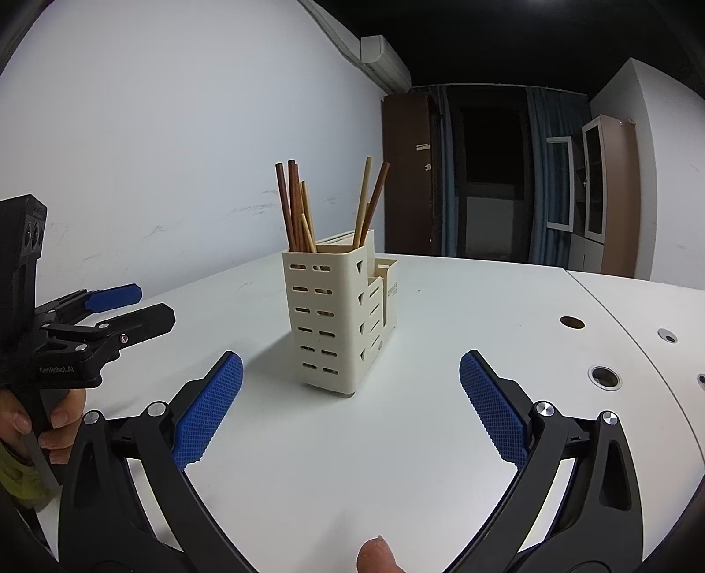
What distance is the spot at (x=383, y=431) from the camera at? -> 21.5 centimetres
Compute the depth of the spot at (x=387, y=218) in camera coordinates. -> 224.7 centimetres
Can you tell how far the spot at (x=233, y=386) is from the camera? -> 10.4 centimetres
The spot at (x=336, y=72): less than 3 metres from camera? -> yes
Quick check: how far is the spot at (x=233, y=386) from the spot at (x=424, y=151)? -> 221.4 centimetres
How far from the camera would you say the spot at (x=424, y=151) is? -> 193.8 centimetres
